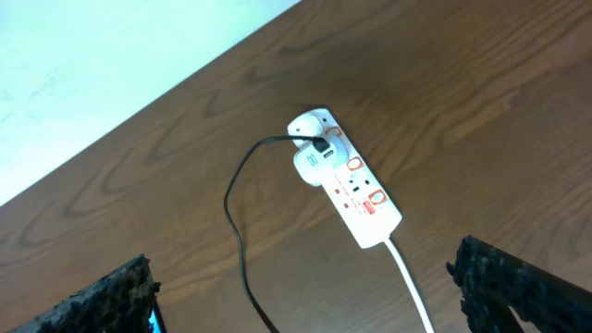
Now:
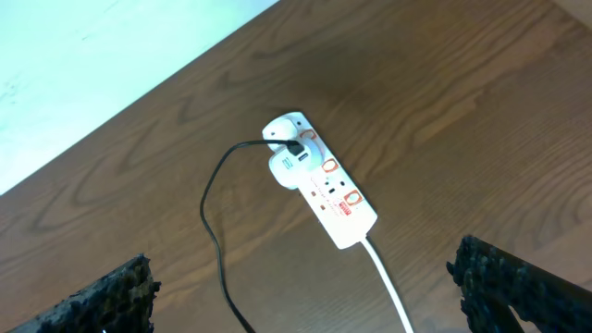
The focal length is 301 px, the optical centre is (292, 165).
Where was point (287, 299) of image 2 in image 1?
[307, 295]
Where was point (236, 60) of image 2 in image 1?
[263, 55]
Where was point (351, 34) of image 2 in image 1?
[381, 30]
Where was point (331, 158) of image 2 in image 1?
[356, 156]
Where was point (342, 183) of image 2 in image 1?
[367, 182]
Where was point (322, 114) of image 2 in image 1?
[348, 111]
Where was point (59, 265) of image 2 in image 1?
[89, 249]
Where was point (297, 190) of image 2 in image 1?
[320, 187]
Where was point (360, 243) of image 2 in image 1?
[383, 243]
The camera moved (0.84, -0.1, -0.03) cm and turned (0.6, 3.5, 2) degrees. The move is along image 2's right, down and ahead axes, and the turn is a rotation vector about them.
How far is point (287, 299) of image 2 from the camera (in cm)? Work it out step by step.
Match in image 1: (307, 295)
Lens distortion: small
Without the rotation = (307, 295) rotated by (-0.6, -3.5, -2) degrees = (293, 298)
Disparity in x = 293 - 287 = 6 px, too small to triangulate
Depth ≈ 40.3 cm
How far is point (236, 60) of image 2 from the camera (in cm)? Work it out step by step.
Match in image 1: (263, 55)
Lens distortion: small
Without the rotation = (263, 55) rotated by (-0.6, -3.5, -2) degrees = (241, 59)
Disparity in x = 241 - 236 = 5 px, too small to triangulate
Depth ≈ 52.6 cm
